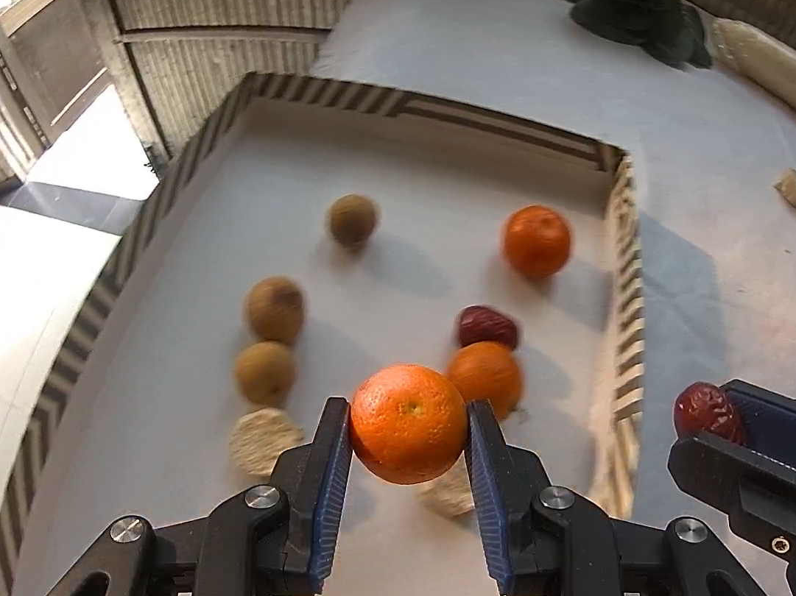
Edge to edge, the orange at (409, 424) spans 29 millimeters.
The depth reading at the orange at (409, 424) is 106 millimeters.
